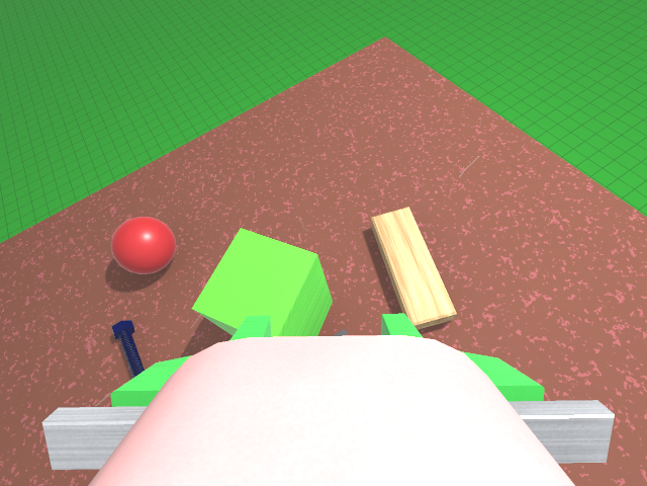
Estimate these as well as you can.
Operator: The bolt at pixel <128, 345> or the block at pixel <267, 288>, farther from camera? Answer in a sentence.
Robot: Given the bolt at pixel <128, 345> and the block at pixel <267, 288>, the farther one from the lens is the bolt.
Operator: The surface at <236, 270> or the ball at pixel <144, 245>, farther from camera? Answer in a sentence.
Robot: Given the surface at <236, 270> and the ball at pixel <144, 245>, the farther one from the lens is the ball at pixel <144, 245>.
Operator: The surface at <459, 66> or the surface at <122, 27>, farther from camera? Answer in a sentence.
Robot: Given the surface at <459, 66> and the surface at <122, 27>, the farther one from the lens is the surface at <122, 27>.
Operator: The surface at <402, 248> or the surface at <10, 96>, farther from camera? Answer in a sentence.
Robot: Given the surface at <402, 248> and the surface at <10, 96>, the farther one from the lens is the surface at <10, 96>.
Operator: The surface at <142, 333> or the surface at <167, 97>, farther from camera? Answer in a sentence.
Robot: Given the surface at <142, 333> and the surface at <167, 97>, the farther one from the lens is the surface at <167, 97>.
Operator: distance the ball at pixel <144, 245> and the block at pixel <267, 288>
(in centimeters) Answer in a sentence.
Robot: Going straight from the ball at pixel <144, 245> to the block at pixel <267, 288> covers 11.9 cm.
